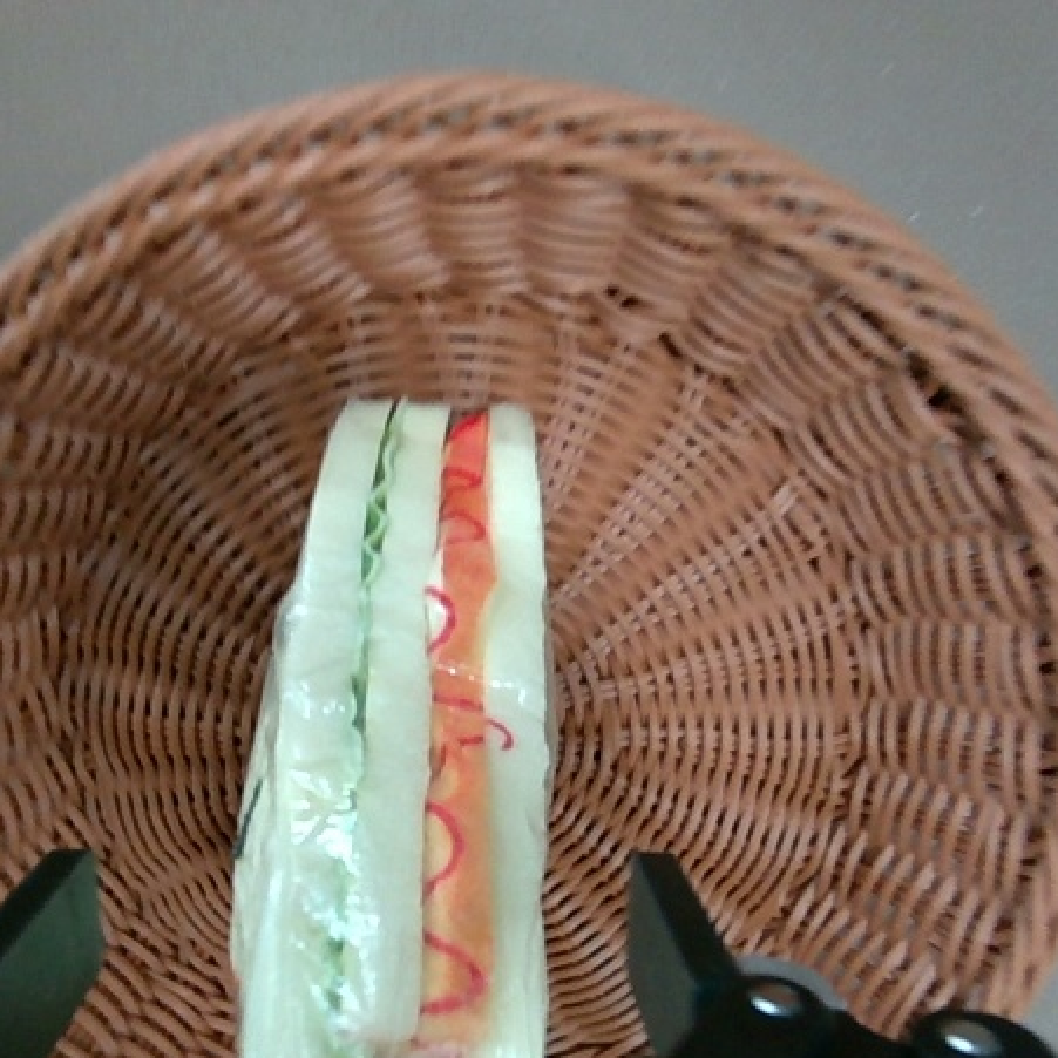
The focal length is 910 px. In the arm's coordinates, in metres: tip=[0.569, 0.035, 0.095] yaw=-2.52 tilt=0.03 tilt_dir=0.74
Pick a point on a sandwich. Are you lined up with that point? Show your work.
Sandwich: pixel (397, 775)
Spot straight below the gripper: (370, 866)
Gap right in the picture ≈ 0.006 m
Gap up in the picture ≈ 0.018 m
Picture right, in the arm's axes = (cos(yaw), sin(yaw)) = (cos(-2.52), sin(-2.52)) = (-0.813, -0.582)
Picture up, in the arm's axes = (-sin(yaw), cos(yaw)) = (0.582, -0.813)
Move = gap right × picture right + gap up × picture up = 0.006 × (-0.813, -0.582) + 0.018 × (0.582, -0.813) = (0.006, -0.018) m
Target = tip + move = (0.569, 0.035) + (0.006, -0.018) = (0.575, 0.017) m
Distance to move = √(0.006² + (-0.018)²) = 0.019 m
Lined up (within 0.02 m)? 0.019 < 0.02, so yes
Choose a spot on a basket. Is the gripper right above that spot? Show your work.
Basket: pixel (808, 589)
Spot straight below the gripper: (370, 866)
Gap right in the picture ≈ 0.108 m
Gap up in the picture ≈ 0.034 m
Picture right, in the arm's axes = (cos(yaw), sin(yaw)) = (cos(-2.52), sin(-2.52)) = (-0.813, -0.582)
Picture up, in the arm's axes = (-sin(yaw), cos(yaw)) = (0.582, -0.813)
Move = gap right × picture right + gap up × picture up = 0.108 × (-0.813, -0.582) + 0.034 × (0.582, -0.813) = (-0.068, -0.090) m
Target = tip + move = (0.569, 0.035) + (-0.068, -0.090) = (0.501, -0.055) m
Distance to move = √((-0.068)² + (-0.090)²) = 0.113 m
Lined up (within 0.02 m)? 0.113 ≥ 0.02, so no
